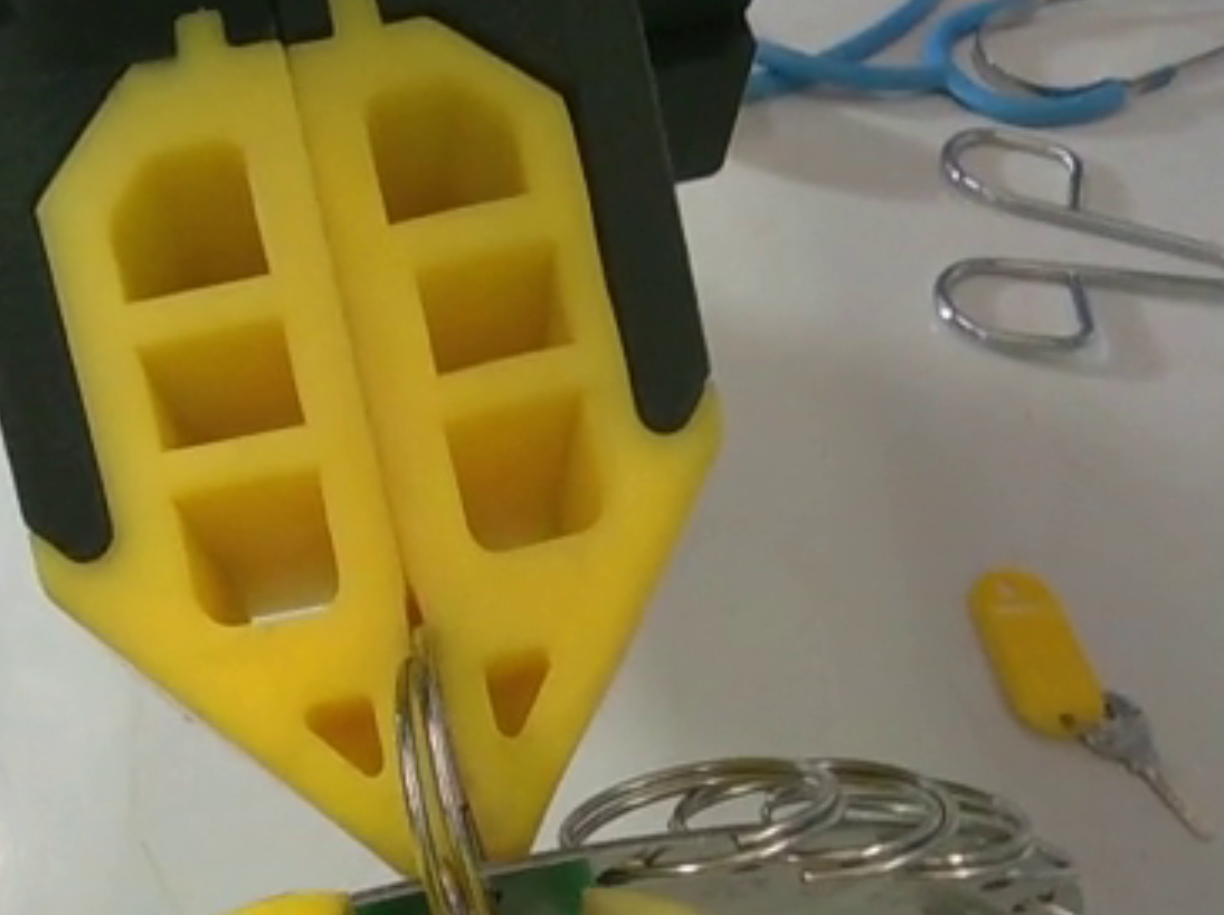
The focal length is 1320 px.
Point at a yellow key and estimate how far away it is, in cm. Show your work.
Position in the image: (1047, 678)
Endpoints: (992, 570), (1075, 735)
Size in pixels = sqrt((1075 - 992)^2 + (735 - 570)^2) = 185 px
True size: about 4.6 cm
Depth = focal length * true size / size in pixels = 1320 * 4.6 / 185 = 32.8 cm
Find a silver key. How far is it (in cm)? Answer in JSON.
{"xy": [1121, 739], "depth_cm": 30.9}
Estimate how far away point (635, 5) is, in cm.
9.7
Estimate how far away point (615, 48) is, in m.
0.097
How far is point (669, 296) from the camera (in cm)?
9.7
